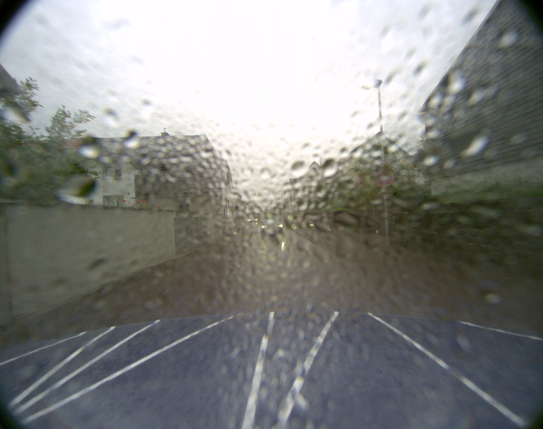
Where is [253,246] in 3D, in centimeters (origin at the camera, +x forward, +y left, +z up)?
(1056, 107, -165)

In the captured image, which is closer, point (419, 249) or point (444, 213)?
point (444, 213)

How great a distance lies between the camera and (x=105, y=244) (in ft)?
14.2

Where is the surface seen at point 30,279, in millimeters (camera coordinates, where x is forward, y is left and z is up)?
(2971, 3770, -982)

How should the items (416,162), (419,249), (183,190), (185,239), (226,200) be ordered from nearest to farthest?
(419,249) → (185,239) → (183,190) → (226,200) → (416,162)

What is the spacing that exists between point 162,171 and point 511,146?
60.4 ft

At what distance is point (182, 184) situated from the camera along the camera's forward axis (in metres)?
14.4

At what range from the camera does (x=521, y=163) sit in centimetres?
450

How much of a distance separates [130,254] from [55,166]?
257 centimetres

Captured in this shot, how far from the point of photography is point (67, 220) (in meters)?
3.55

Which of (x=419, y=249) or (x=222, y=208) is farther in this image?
(x=222, y=208)

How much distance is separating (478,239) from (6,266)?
8516 mm

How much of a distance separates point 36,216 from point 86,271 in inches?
53.1

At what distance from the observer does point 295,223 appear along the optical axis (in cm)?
2770

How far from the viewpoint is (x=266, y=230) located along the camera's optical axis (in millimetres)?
14373

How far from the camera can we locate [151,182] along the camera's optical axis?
14545 millimetres

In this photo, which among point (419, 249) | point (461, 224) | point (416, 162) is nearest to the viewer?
point (461, 224)

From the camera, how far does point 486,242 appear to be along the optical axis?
4082 millimetres

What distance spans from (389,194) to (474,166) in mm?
7130

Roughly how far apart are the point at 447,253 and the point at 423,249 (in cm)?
88

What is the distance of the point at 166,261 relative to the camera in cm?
665

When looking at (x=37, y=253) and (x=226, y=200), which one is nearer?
(x=37, y=253)

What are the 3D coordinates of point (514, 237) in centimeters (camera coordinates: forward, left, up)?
(360, -457, -39)
